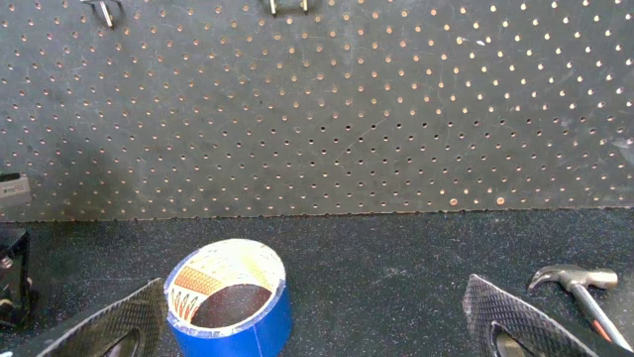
[request] To get the hammer near x=571, y=276 more centred, should the arm rotate the camera a bit right?
[reply] yes
[request] After turning the image 90 degrees counterclockwise, is the blue tape roll near x=254, y=337 below or above the hammer near x=571, y=276?
[reply] below
[request] Which of the hammer near x=571, y=276 or the blue tape roll near x=254, y=337 survives longer if the picture is cropped downward from its top?
[reply] the blue tape roll
[request] From the camera's view, does the blue tape roll near x=254, y=337 add to the count of things on the gripper's right side?
[reply] no
